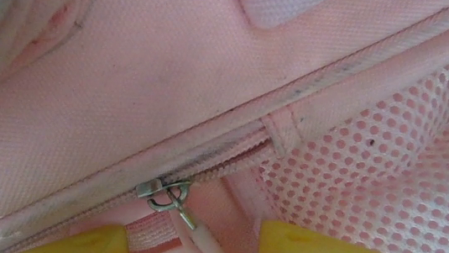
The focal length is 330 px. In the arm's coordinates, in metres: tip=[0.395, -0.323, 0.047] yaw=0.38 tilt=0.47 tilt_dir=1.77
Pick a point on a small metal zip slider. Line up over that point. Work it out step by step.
Small metal zip slider: at (161, 192)
Where the gripper would land: (192, 235)
Error right in the picture ≈ -0.009 m
Error up in the picture ≈ 0.016 m
Picture right, in the arm's axes = (cos(yaw), sin(yaw)) = (cos(0.38), sin(0.38)) = (0.929, 0.371)
Picture up, in the arm's axes = (-sin(yaw), cos(yaw)) = (-0.371, 0.929)
Move = error right · picture right + error up · picture up = -0.009 · (0.929, 0.371) + 0.016 · (-0.371, 0.929) = (-0.014, 0.012) m
Target = tip + move = (0.395, -0.323) + (-0.014, 0.012) = (0.381, -0.311) m
Length of the move = √((-0.014)² + 0.012²) = 0.018 m
Lined up already (within 0.02 m)? 0.018 < 0.02, so yes
